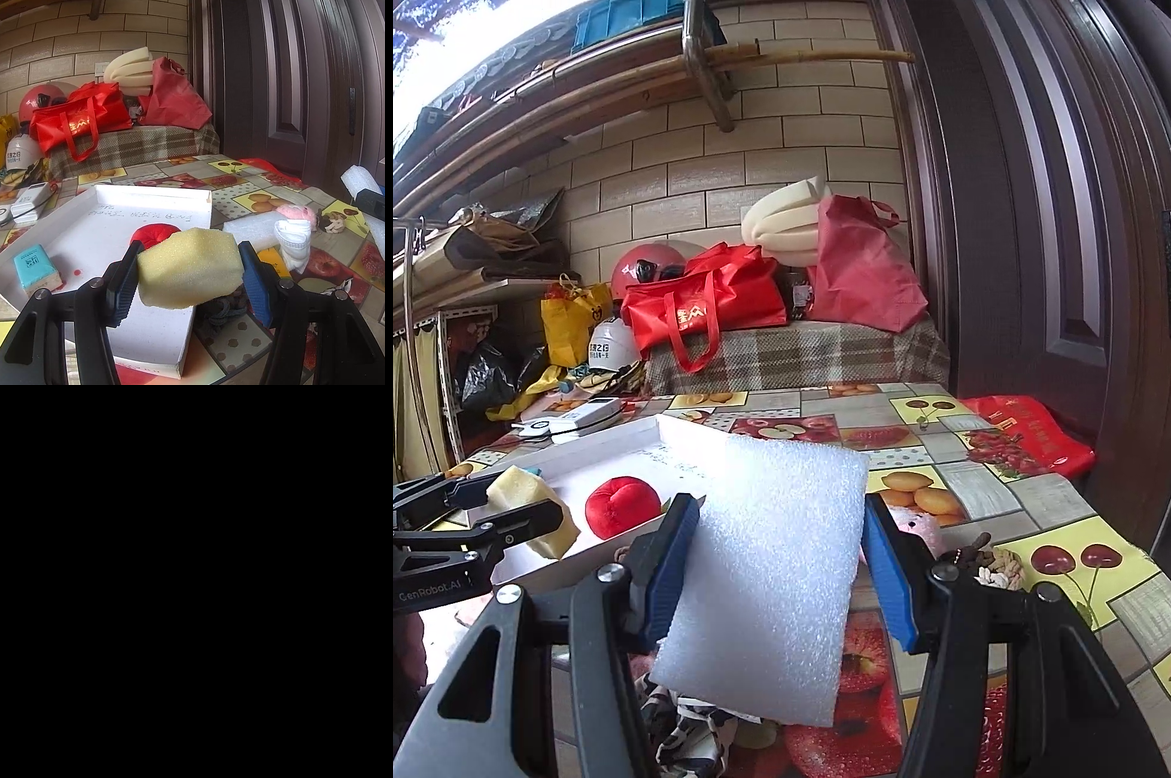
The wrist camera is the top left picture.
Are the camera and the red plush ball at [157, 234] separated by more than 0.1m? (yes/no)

yes

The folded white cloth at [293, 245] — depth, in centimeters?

The depth is 16.8cm.

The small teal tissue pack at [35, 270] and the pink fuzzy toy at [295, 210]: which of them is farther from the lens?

The more distant is the pink fuzzy toy.

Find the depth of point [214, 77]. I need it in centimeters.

I'd say 86.4cm.

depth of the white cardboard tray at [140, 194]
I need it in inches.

About 14.8in.

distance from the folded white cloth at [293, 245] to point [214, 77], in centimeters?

Looks like 93.1cm.

